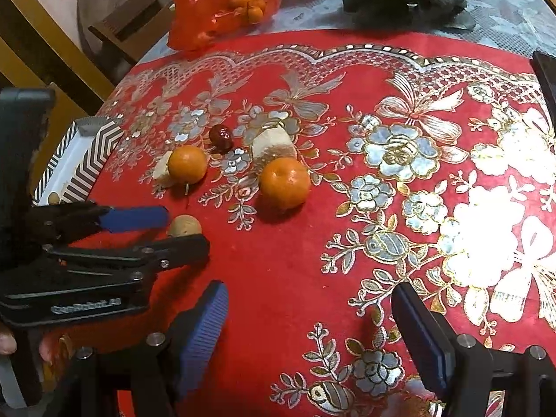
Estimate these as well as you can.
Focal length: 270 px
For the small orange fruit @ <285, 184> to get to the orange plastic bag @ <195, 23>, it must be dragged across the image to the left.
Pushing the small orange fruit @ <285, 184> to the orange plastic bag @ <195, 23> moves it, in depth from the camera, farther
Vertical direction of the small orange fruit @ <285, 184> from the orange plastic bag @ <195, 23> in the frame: down
